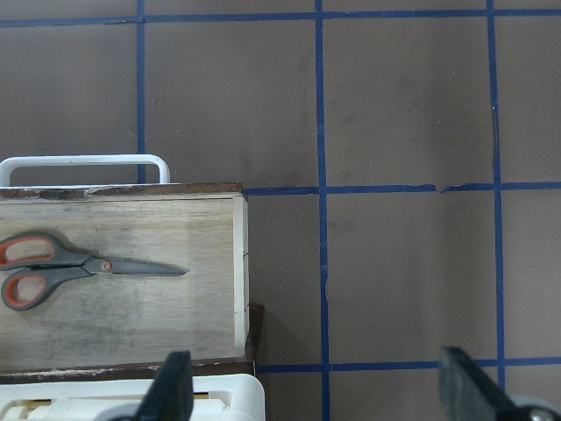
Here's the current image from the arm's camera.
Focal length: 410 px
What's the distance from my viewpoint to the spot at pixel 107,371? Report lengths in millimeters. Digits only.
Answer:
334
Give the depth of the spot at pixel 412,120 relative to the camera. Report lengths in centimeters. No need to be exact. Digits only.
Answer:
55
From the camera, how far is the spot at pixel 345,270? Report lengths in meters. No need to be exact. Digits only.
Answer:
0.55
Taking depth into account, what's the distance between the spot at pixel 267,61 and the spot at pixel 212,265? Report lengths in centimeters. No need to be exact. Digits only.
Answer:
30
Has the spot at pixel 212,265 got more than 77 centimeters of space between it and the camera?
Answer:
No
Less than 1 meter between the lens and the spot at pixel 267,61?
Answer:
Yes
